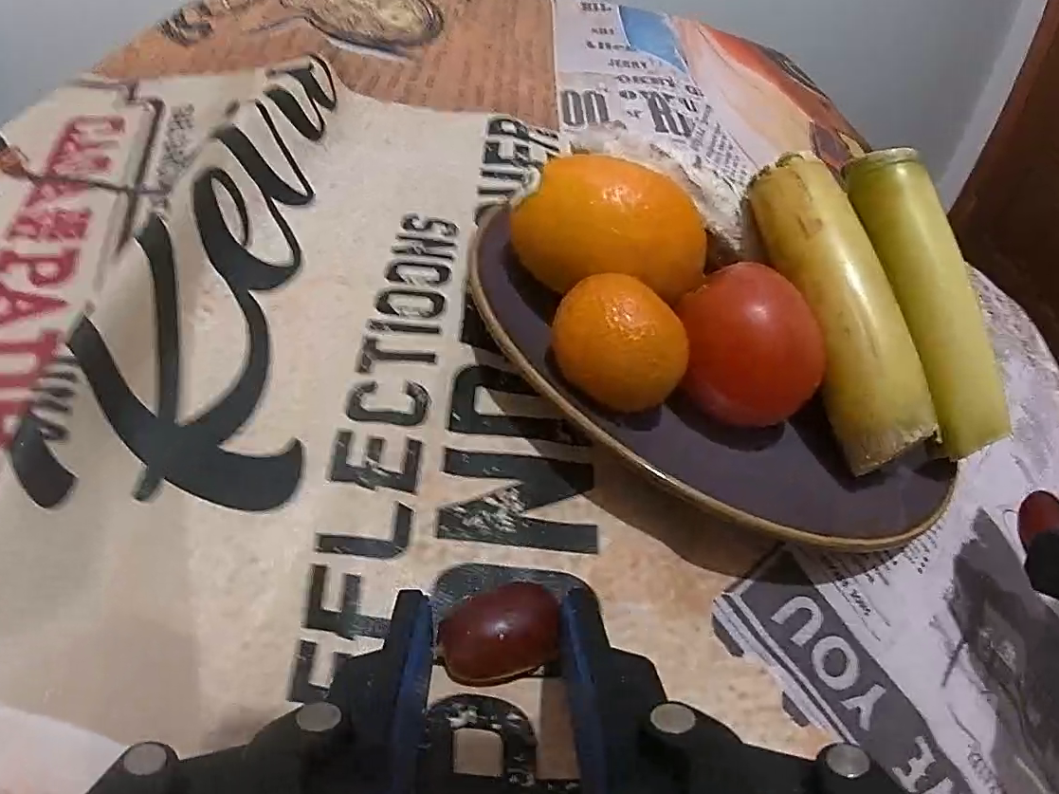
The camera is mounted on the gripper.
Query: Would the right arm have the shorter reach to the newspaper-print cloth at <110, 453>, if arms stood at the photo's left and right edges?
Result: No.
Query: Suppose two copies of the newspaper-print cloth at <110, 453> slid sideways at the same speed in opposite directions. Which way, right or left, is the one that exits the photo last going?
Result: Right.
